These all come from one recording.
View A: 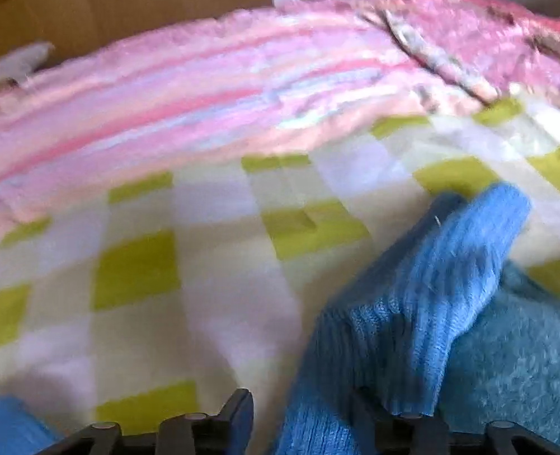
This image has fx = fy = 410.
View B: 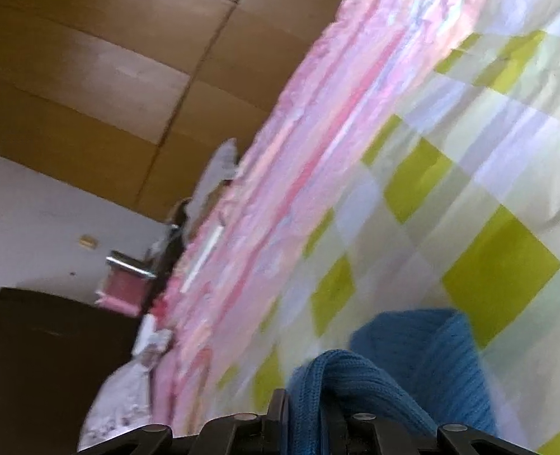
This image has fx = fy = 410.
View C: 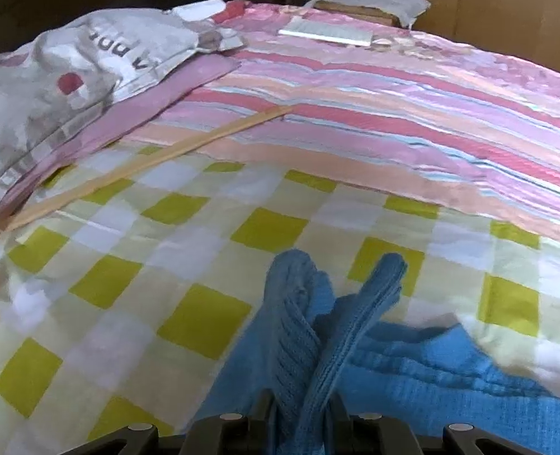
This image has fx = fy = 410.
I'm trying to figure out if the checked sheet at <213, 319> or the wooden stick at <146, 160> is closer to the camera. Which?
The checked sheet

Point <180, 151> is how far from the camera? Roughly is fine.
54 centimeters

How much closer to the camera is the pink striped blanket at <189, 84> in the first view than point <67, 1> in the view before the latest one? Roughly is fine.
121 centimeters

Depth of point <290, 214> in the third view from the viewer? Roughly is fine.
41 centimeters

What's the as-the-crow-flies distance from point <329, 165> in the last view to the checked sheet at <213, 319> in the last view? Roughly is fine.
25 centimeters

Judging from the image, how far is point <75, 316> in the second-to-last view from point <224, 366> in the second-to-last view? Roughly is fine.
107 centimeters

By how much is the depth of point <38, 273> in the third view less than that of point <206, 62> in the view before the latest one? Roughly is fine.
161 centimeters

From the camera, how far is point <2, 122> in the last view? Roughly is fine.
44 centimeters

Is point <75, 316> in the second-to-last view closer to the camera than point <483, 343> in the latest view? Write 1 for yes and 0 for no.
0

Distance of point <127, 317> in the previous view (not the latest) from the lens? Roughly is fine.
148 centimeters

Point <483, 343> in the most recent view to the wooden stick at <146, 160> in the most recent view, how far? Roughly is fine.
45 centimeters

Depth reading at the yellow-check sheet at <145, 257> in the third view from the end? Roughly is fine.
25 centimeters

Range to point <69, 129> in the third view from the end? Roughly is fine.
50 centimeters

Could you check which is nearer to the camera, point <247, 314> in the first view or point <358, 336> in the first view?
Point <358, 336> in the first view

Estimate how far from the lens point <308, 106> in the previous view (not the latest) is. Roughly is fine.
73 centimeters

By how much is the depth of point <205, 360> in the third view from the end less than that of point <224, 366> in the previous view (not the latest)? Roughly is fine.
34 centimeters

